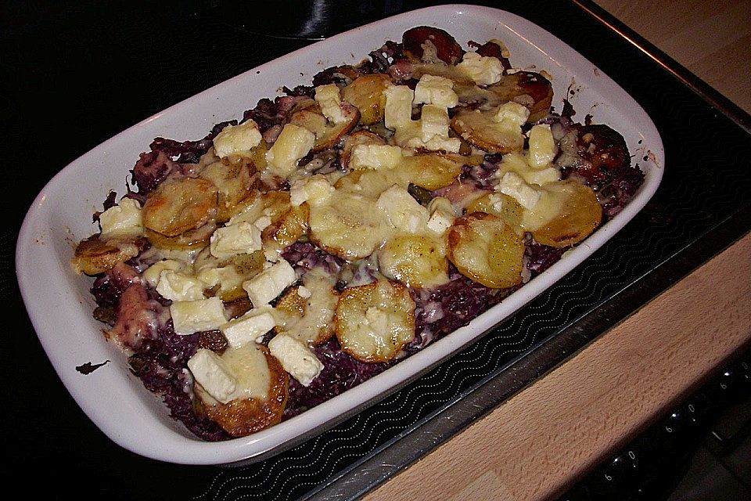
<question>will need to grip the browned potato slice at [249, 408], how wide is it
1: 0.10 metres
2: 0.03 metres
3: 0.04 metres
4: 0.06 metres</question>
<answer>3</answer>
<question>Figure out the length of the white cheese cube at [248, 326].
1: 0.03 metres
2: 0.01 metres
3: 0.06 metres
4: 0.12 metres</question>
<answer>1</answer>
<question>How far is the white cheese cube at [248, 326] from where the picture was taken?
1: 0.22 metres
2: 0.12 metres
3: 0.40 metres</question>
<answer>3</answer>
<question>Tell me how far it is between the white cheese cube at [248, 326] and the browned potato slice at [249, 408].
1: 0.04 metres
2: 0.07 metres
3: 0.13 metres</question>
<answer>1</answer>
